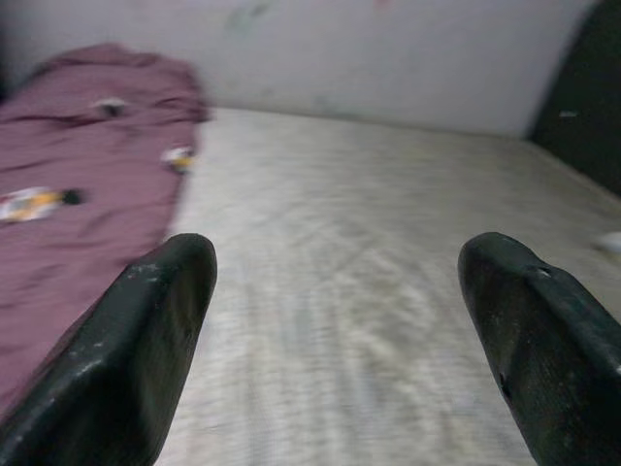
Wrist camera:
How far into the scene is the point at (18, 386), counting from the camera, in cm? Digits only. 41.3
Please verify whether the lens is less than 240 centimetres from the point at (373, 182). Yep
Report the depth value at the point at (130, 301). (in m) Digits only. 0.066
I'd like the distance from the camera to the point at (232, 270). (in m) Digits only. 0.656
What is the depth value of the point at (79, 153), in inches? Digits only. 33.7
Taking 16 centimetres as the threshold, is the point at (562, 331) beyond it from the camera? Nope
